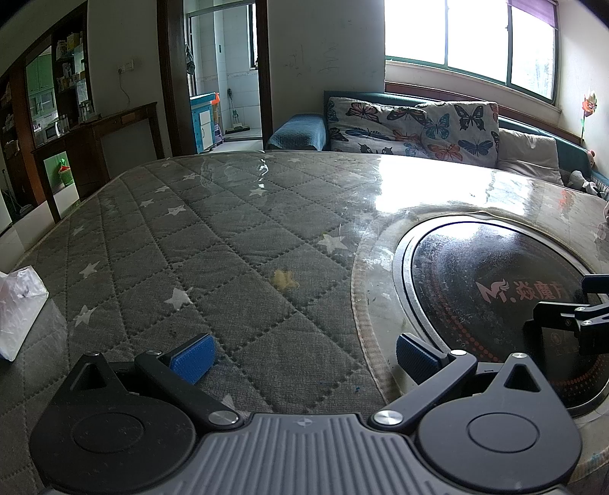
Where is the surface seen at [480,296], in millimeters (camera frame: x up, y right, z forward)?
(-22, 135, 190)

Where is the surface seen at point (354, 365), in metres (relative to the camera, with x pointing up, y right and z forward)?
(-0.053, 0.026, 0.147)

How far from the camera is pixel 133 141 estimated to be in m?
1.883

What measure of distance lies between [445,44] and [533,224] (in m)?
2.693

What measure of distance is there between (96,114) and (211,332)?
2.569 meters

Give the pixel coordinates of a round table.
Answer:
[236, 228]

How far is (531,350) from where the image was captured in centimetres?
14.4

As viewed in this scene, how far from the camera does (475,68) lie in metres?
1.836

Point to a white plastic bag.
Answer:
[19, 308]

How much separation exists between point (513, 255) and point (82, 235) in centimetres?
49.6

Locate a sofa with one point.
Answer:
(573, 155)

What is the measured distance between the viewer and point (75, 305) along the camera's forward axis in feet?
0.586

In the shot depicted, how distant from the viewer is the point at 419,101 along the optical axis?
1495 millimetres

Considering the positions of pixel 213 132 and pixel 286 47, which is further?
pixel 213 132

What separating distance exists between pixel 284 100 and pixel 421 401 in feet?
6.660

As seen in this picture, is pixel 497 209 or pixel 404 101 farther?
pixel 404 101

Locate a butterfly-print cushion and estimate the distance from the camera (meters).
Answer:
(415, 125), 1.463 meters

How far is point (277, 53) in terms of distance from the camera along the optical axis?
4.946 ft

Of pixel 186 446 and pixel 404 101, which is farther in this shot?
pixel 404 101

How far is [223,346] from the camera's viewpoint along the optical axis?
0.158 metres

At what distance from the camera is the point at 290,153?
0.463 m
